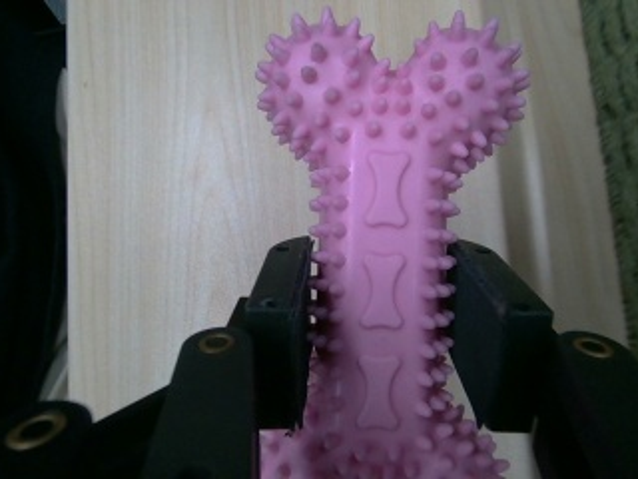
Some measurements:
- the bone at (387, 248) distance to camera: 3.0 inches.
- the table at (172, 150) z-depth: 7.9 inches.
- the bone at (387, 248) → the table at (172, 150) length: 6.0 inches.
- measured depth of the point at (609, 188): 6.8 inches.
